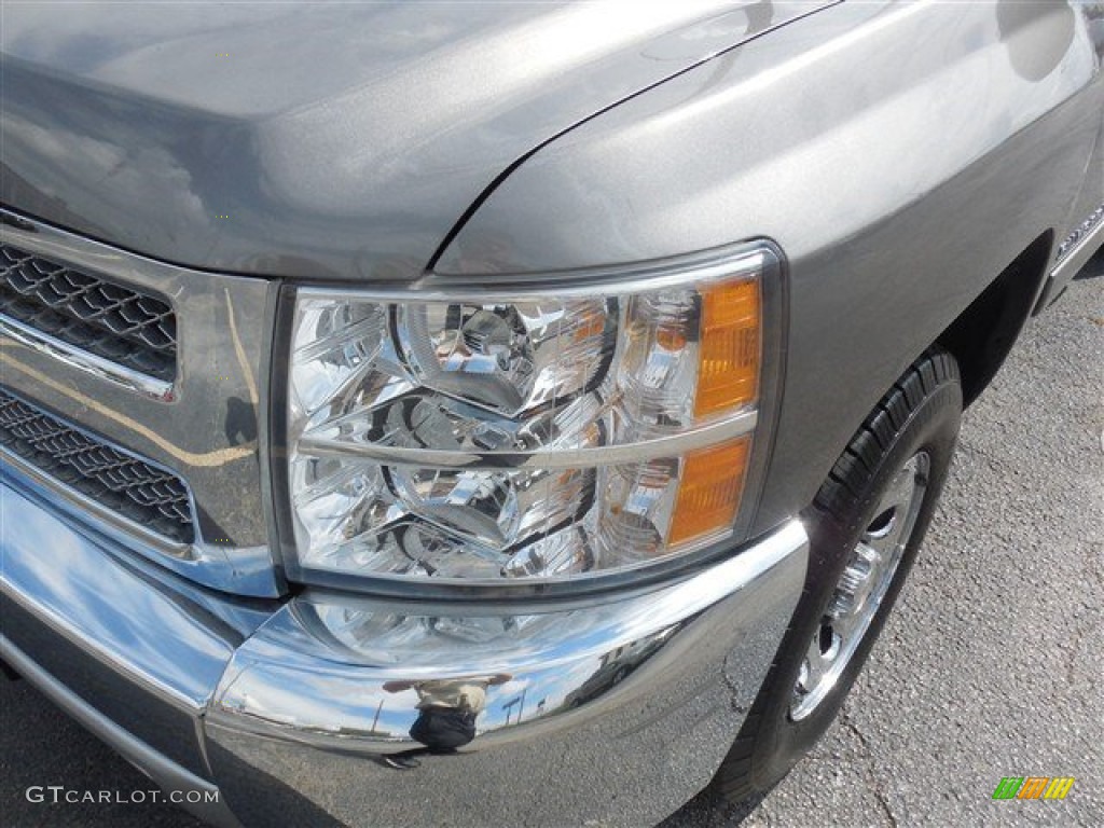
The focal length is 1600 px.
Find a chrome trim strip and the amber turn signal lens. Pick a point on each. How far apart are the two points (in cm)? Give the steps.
Chrome trim strip: at (540, 457), depth ~ 155.2 cm
Amber turn signal lens: at (729, 348), depth ~ 154.9 cm
Offset in the image plane ~ 21.1 cm
Depth offset = 155.2 - 154.9 = 0.3 cm
Distance = sqrt(offset in the image plane**2 + depth offset**2) = sqrt(21.1**2 + 0.3**2) = 21.1 cm
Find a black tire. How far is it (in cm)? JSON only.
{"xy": [832, 553], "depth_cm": 185.9}
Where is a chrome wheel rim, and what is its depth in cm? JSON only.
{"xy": [863, 587], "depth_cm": 219.9}
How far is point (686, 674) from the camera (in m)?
1.627
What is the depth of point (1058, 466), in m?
2.958
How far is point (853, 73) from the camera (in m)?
1.716
